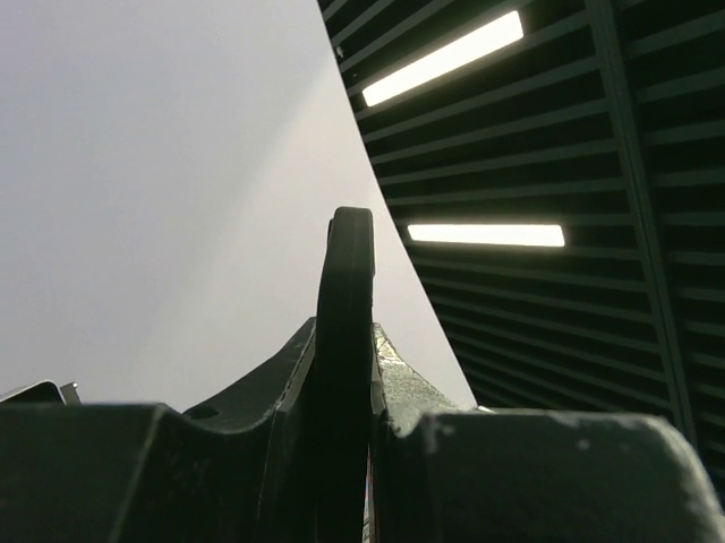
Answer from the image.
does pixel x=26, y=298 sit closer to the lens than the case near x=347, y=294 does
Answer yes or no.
no
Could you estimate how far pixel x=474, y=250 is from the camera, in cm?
266.4 centimeters
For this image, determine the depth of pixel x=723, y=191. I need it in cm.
149.8 centimeters
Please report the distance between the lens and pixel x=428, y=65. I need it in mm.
2211 millimeters
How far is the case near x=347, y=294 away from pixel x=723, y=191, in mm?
1889 millimeters
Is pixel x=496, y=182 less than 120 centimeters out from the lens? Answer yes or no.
no
